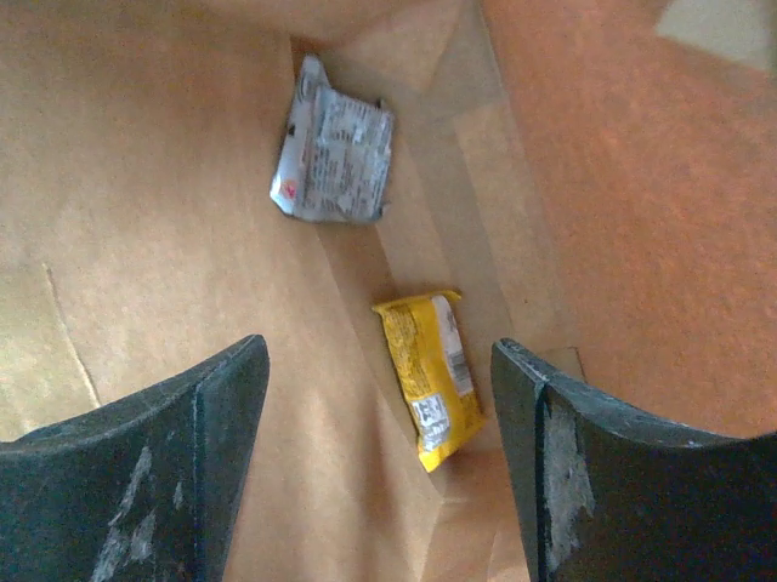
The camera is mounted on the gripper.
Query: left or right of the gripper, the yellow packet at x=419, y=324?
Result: Right.
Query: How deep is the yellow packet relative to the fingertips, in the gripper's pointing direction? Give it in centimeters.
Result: About 10.5 centimeters.
